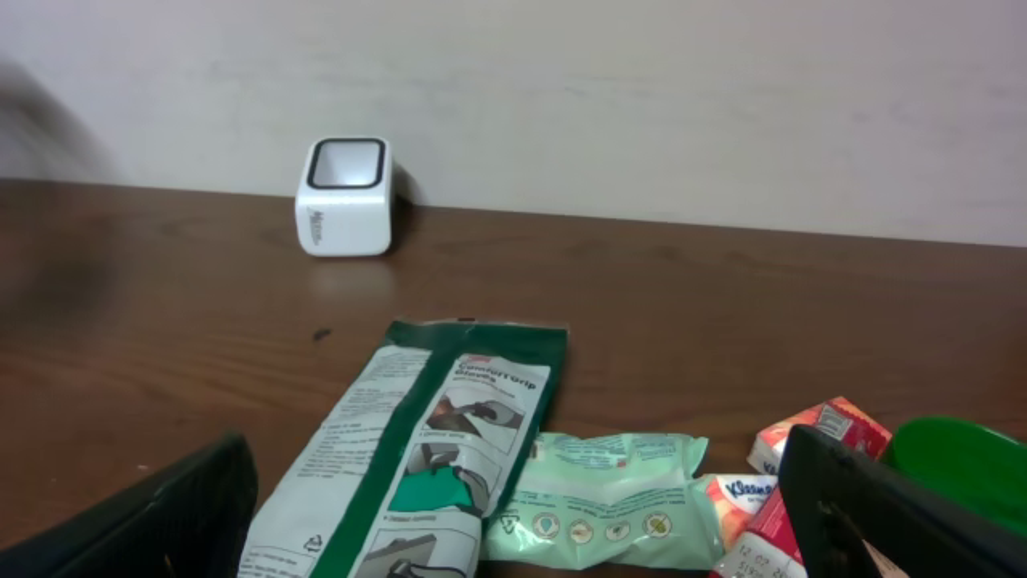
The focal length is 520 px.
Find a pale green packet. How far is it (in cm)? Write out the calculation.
Pixel: (607, 504)
Opposite edges: (511, 501), (708, 501)
Size in the image = 708 - 511 = 197 px
Actual size ≈ 9.5 cm
Distance = focal length · actual size / size in the image = 520 · 9.5 / 197 = 25.1 cm
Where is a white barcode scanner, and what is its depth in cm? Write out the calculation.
Pixel: (344, 195)
Opposite edges: (297, 197), (390, 197)
Size in the image = 390 - 297 = 93 px
Actual size ≈ 8.6 cm
Distance = focal length · actual size / size in the image = 520 · 8.6 / 93 = 48.1 cm
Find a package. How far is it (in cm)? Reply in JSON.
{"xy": [393, 484], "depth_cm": 25.7}
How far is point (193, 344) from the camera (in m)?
0.389
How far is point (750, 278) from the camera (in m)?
0.503
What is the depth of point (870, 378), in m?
0.381
